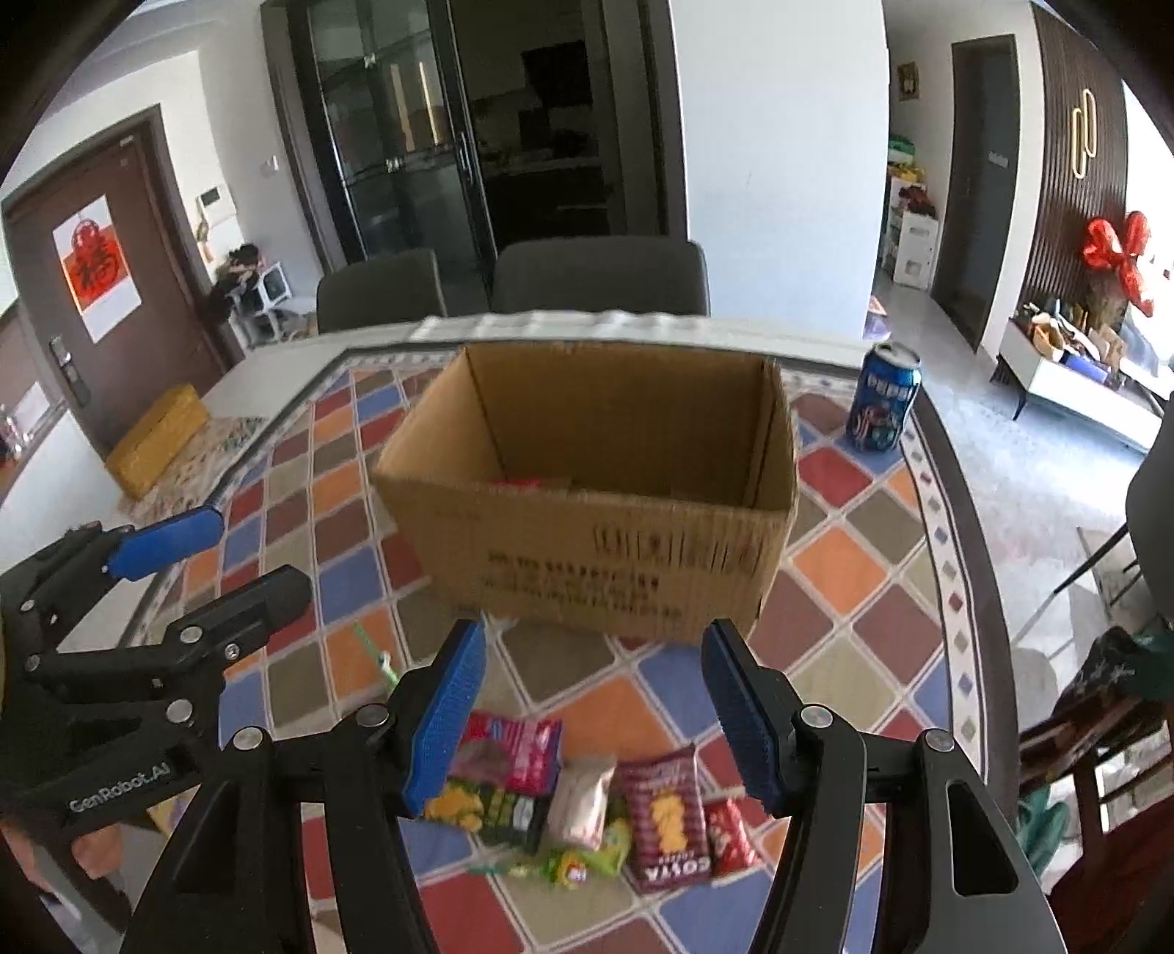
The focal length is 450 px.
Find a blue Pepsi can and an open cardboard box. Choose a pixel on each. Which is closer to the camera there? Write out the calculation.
Blue Pepsi can: at (885, 396), depth ≈ 35.6 cm
Open cardboard box: at (608, 543), depth ≈ 22.2 cm
Depths: 22.2 < 35.6
Closer: open cardboard box
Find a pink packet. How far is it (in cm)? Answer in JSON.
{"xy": [517, 752], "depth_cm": 24.8}
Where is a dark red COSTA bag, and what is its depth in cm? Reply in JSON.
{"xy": [668, 817], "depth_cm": 20.9}
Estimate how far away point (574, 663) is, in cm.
30.7
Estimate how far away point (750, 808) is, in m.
0.222
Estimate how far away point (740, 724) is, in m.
0.085
